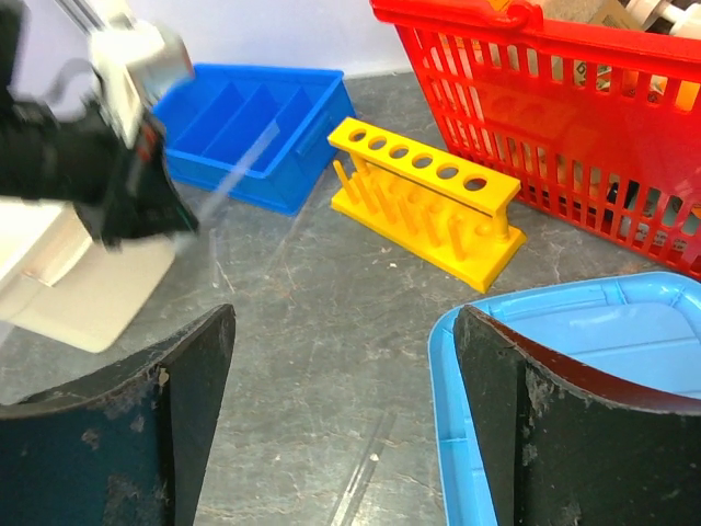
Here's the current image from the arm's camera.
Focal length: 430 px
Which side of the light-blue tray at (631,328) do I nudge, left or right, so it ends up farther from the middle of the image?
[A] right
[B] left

B

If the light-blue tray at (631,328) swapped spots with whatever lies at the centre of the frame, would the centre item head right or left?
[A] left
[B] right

B

